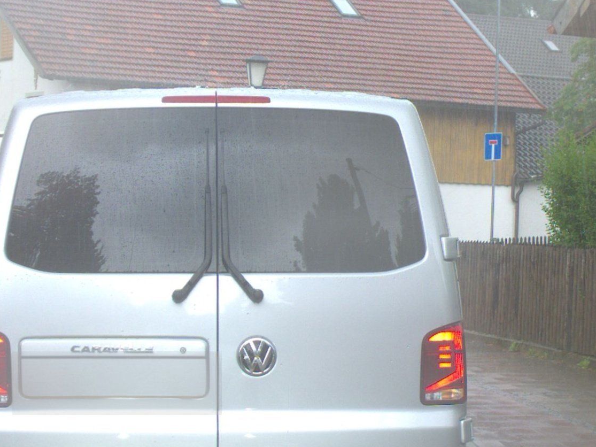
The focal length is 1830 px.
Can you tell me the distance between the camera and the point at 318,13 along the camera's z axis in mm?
52964

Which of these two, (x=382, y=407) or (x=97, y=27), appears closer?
(x=382, y=407)

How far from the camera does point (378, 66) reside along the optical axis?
50.9 m

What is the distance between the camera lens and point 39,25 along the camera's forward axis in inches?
1859

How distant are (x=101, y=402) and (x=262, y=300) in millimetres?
648

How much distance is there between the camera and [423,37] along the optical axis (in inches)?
2103

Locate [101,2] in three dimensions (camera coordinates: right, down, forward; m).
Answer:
(-5.32, -5.94, 49.53)

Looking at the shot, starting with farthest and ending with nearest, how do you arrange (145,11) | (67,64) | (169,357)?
(145,11) > (67,64) > (169,357)

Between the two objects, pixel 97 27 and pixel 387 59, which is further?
pixel 387 59

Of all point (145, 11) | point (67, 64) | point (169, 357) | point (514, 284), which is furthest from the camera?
point (145, 11)

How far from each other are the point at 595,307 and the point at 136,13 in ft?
110

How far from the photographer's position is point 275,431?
20.4 feet

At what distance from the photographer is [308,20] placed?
5213 cm

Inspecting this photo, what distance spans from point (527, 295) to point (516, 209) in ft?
109

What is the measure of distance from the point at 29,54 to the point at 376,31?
33.2ft

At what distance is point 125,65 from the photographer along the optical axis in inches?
1836

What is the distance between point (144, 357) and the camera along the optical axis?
20.4ft

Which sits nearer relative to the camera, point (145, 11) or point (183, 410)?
point (183, 410)

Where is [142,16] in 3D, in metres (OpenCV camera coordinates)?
(-4.20, -5.55, 49.51)

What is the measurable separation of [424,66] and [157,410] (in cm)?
4590

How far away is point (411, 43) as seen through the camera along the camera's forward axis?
2082 inches

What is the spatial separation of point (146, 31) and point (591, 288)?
3272 cm

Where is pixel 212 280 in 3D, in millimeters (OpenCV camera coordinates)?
(-294, 196, 6309)
